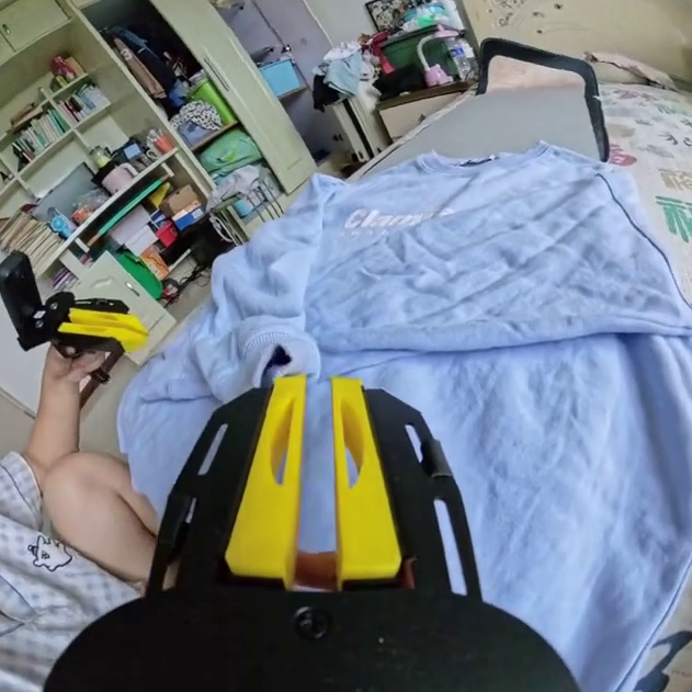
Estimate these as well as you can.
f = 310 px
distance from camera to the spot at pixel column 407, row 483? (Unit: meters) 0.073
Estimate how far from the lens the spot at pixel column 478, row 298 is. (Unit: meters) 0.259
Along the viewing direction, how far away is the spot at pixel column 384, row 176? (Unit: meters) 0.599
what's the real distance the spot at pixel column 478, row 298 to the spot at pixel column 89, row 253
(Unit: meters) 2.493
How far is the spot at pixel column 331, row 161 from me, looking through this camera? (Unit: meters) 2.796
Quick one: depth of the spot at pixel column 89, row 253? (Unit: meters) 1.693
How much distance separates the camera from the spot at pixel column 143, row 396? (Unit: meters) 0.395
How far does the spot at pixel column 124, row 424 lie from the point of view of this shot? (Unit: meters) 0.402
